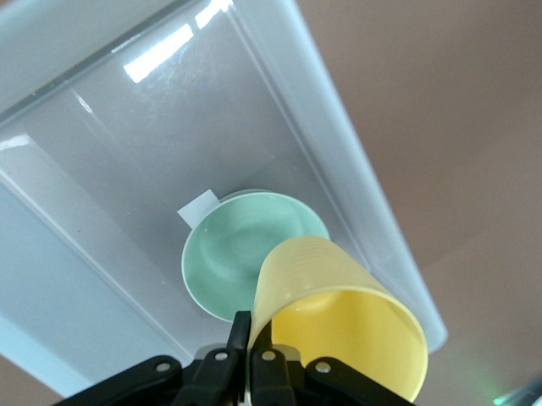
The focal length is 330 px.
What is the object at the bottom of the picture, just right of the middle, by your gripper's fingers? It is a yellow cup, tilted so that its open end faces the camera.
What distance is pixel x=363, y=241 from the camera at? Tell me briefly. The depth is 334 millimetres.
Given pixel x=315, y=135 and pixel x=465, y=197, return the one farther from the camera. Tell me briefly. Pixel x=465, y=197 is the more distant one.
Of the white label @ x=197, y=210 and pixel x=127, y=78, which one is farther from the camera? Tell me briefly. The white label @ x=197, y=210 lies farther out.
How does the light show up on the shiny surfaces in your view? Bright white reflections show on the plastic near the top left, while the rest of the scene is softly lit.
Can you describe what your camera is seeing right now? A black gripper is at a yellow cup, with a round mint-green container behind it in a translucent plastic bin on a brownish surface.
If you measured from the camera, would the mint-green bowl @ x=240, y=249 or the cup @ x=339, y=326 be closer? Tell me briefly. That would be the cup.
